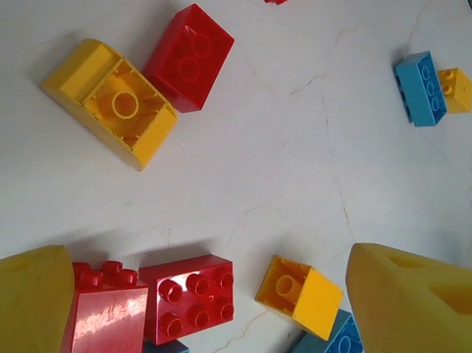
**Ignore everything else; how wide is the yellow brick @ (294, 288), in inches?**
1.2 in.

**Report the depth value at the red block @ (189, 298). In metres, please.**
0.194 m.

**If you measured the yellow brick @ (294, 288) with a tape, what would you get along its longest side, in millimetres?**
48 mm.

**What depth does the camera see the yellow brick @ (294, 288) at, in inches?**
9.2 in.

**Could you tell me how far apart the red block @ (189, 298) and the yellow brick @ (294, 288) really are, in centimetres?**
7.5 cm.

